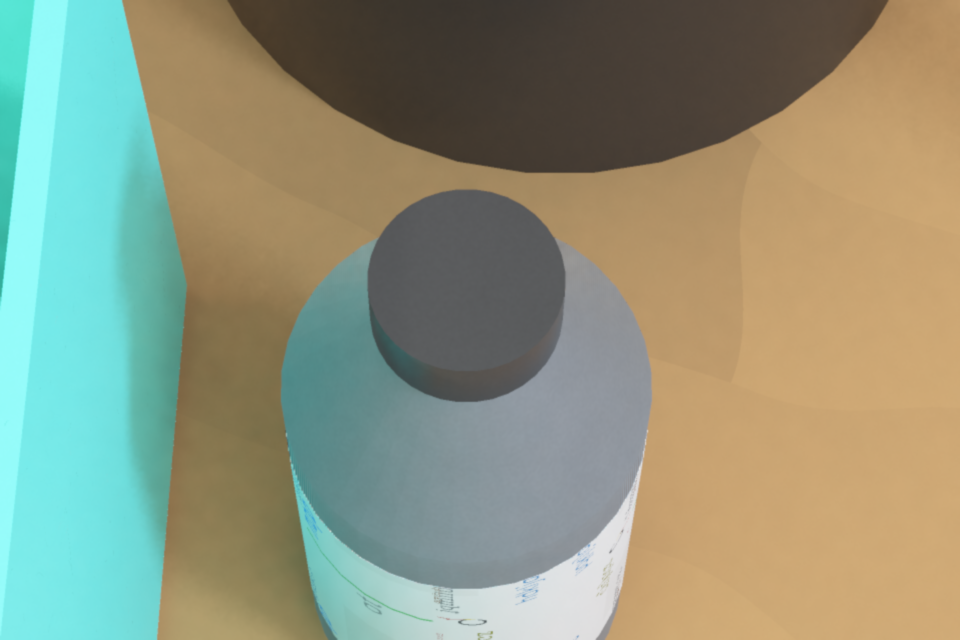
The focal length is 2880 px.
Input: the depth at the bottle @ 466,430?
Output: 45 cm.
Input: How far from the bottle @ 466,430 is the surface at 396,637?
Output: 8 cm.
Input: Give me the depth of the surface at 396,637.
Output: 51 cm.
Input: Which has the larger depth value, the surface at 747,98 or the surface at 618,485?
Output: The surface at 747,98.
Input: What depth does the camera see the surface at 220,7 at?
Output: 62 cm.
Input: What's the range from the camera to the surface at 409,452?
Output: 45 cm.
